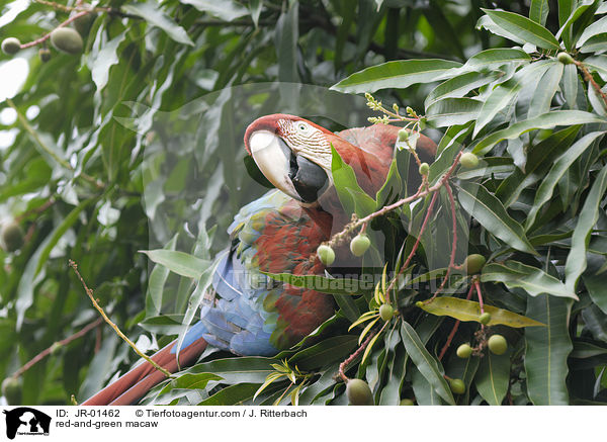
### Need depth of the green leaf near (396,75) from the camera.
1082 millimeters

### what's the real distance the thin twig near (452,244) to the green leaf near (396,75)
247 millimeters

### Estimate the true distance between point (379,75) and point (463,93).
114 millimeters

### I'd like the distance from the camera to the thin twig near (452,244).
992 millimeters

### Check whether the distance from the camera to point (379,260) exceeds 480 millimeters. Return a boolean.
true

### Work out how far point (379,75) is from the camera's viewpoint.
1080 millimeters

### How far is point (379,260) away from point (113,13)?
861 millimeters

